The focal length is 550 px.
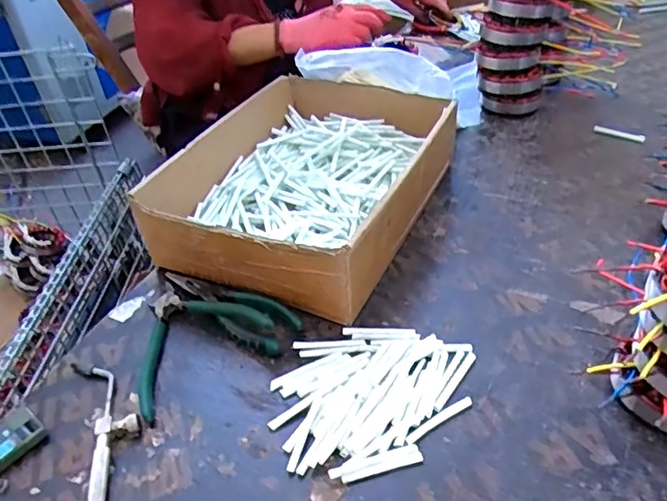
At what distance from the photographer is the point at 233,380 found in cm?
46.0

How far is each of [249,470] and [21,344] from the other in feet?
1.85

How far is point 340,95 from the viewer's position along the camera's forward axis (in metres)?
0.72

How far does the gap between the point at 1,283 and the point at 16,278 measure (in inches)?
3.76

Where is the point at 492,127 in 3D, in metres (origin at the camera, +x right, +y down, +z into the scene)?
(0.223, -0.172, 0.765)

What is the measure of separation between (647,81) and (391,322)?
2.070ft

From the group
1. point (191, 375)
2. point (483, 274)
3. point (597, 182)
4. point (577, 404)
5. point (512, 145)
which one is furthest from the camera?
point (512, 145)

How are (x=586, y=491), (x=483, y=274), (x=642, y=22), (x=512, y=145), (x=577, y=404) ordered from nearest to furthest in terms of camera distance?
(x=586, y=491)
(x=577, y=404)
(x=483, y=274)
(x=512, y=145)
(x=642, y=22)

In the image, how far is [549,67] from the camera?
824mm

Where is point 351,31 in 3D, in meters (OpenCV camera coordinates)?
(0.027, -0.333, 0.834)

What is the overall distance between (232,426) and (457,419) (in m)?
0.17

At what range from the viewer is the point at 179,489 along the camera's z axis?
390 mm

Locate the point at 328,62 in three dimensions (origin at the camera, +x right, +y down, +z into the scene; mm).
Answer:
(-6, -242, 704)

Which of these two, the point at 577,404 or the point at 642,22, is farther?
the point at 642,22

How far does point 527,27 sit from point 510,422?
21.00 inches

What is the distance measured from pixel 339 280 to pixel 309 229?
12.8 cm

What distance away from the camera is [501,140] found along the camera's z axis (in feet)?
2.41

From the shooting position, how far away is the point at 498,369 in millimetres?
448

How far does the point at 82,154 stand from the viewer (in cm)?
127.1

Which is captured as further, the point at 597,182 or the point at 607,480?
the point at 597,182

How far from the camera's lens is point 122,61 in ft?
3.69

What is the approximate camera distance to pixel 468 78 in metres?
0.63

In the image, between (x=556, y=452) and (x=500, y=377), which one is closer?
(x=556, y=452)
